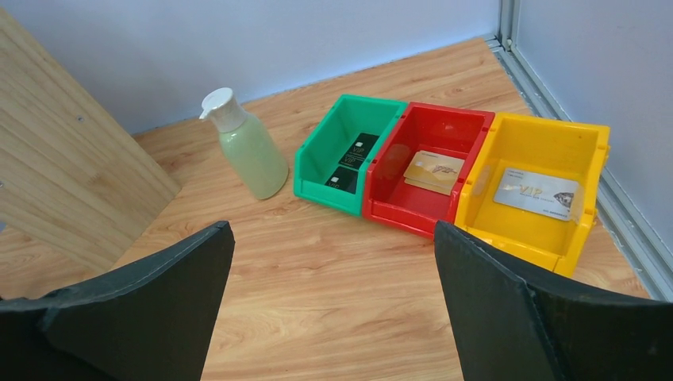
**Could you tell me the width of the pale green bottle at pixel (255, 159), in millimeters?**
approx. 73 mm

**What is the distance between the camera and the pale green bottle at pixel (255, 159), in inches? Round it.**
approx. 20 in

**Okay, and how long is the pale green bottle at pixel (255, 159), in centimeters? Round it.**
approx. 18 cm

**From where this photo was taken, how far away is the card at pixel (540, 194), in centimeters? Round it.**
approx. 43 cm

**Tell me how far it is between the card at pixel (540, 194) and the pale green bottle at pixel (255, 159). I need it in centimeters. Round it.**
approx. 39 cm

